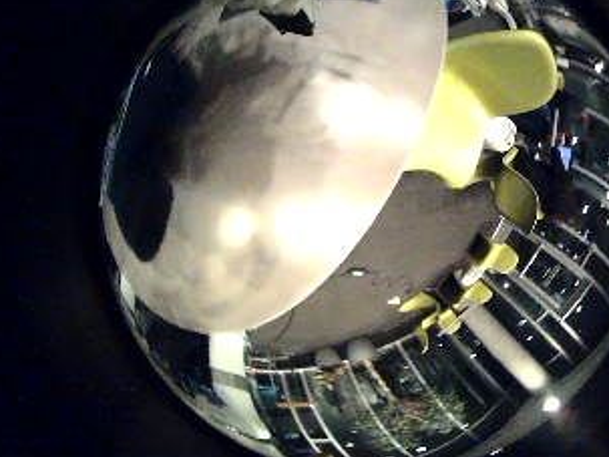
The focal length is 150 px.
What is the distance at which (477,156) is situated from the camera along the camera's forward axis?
31.1 centimetres

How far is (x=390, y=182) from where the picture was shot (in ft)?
0.384

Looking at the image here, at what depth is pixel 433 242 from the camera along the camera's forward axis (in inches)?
48.69

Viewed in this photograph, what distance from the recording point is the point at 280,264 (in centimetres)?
16.3

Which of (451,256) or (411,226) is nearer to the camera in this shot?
(411,226)

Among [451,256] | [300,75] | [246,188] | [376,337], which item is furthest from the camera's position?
[376,337]

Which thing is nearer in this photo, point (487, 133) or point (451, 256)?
point (487, 133)

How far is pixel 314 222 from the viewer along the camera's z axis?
13.8 centimetres

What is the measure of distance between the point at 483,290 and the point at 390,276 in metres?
2.026

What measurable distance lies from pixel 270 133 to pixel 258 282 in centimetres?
14.9

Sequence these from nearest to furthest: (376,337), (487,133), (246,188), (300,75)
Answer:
1. (300,75)
2. (246,188)
3. (487,133)
4. (376,337)

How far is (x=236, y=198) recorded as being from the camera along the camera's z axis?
0.124 meters

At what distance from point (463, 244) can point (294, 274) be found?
98.26 inches

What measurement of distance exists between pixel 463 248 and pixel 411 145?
2.572 metres

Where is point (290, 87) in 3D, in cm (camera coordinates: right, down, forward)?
(-2.0, -9.1, 8.0)

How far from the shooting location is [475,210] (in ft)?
3.368

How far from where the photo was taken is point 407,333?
7.852 ft

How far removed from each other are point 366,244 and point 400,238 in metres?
0.342

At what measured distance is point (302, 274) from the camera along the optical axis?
0.174 meters

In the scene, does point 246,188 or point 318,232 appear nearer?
point 246,188

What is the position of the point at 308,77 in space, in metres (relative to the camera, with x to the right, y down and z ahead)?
(-0.009, -0.099, 0.075)

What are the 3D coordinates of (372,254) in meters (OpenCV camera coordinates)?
(0.574, 0.247, 1.236)

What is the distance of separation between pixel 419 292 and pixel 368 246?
1.606m
